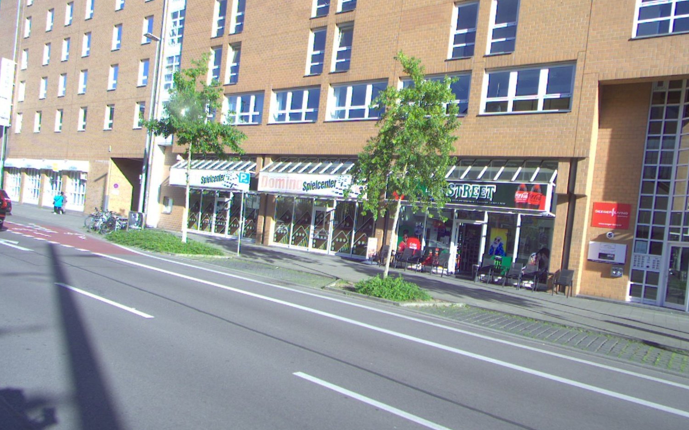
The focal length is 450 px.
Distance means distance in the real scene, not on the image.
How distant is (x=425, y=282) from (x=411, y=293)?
401 centimetres

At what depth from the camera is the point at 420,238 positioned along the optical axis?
20.8 m

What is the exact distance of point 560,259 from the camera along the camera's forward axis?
1576 centimetres

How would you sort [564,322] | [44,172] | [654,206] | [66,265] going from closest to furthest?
[564,322], [66,265], [654,206], [44,172]

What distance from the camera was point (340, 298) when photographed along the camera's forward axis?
38.8ft

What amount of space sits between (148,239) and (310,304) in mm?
11147

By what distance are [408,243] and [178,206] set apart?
661 inches

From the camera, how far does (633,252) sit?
15.1m

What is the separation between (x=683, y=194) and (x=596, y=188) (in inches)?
128

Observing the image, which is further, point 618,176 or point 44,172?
point 44,172

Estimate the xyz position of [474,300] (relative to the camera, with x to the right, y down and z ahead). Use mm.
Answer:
(3766, 2378, 12744)

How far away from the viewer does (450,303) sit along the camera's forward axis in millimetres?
12231

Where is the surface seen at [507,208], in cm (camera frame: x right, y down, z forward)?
(585, -21, 1587)

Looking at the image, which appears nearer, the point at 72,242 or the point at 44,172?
the point at 72,242

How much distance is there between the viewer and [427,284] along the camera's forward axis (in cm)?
1550

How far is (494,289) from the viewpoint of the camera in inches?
611

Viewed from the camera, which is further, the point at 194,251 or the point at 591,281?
the point at 194,251

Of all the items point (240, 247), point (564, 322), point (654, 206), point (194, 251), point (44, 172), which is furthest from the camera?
point (44, 172)

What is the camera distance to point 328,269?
1749cm

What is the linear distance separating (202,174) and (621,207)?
21.2m

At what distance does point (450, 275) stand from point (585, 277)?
5103mm

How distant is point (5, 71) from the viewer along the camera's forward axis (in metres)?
44.5

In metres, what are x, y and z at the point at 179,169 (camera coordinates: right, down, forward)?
(-9.77, -2.58, 28.33)
